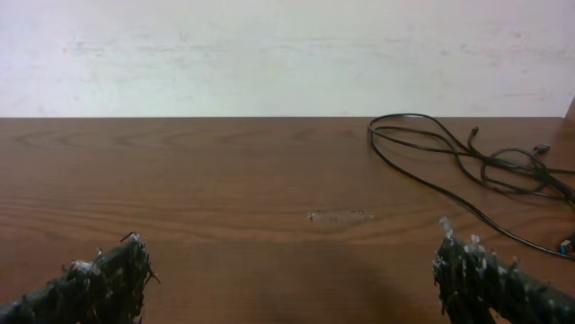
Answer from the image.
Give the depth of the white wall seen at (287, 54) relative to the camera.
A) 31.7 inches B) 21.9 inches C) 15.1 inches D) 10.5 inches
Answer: B
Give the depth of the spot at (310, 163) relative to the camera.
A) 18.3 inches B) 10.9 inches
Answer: A
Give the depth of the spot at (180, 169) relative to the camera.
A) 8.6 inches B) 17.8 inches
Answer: B
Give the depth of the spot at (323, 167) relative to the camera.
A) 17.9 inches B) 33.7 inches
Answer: A
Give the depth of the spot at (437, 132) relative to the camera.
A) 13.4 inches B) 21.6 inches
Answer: B
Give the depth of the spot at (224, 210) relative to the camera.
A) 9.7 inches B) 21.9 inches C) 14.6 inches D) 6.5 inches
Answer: C
